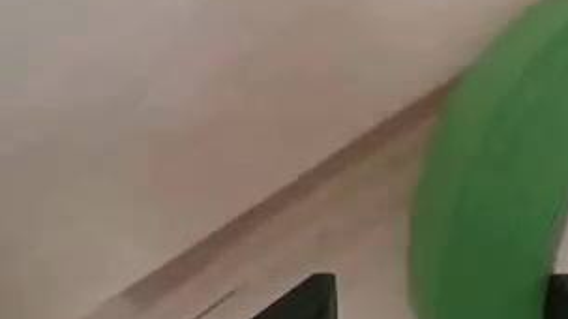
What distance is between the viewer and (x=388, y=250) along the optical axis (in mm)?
133

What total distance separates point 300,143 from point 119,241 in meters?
0.042

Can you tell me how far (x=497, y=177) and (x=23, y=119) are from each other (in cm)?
8.9

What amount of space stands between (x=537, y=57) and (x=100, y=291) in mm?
99

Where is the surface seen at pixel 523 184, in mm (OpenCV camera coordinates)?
(40, 4, 97)

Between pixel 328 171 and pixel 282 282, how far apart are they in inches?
1.06

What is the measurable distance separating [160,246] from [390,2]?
0.226ft

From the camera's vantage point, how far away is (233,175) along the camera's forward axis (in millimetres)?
129

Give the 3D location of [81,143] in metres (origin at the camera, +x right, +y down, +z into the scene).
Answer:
(-0.038, -0.003, 0.127)

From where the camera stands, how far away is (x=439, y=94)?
12.5 centimetres

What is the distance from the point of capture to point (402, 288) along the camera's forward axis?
0.135 meters

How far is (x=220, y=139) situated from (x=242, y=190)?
11 millimetres

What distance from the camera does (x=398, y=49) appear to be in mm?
124

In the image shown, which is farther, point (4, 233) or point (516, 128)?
point (4, 233)

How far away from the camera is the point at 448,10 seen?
122 millimetres

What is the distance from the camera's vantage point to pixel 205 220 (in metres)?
0.131

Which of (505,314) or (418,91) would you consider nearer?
(505,314)

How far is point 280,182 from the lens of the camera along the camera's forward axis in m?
0.130

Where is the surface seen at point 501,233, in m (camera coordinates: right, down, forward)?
(0.037, 0.012, 0.098)

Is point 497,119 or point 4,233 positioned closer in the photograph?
point 497,119

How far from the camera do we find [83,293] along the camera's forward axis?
0.134 m
